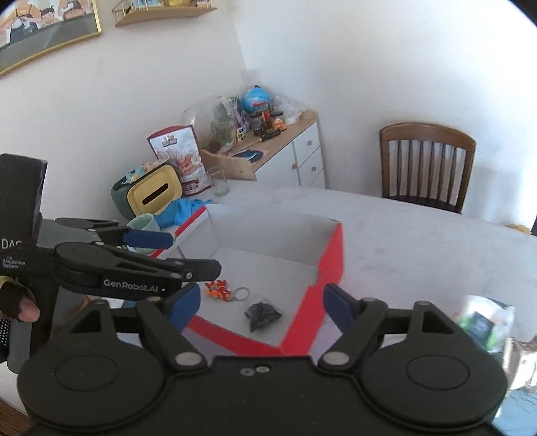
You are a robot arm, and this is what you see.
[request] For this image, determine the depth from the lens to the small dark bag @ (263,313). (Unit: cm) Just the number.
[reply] 36.7
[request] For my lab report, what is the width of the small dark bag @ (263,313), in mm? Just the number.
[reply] 49
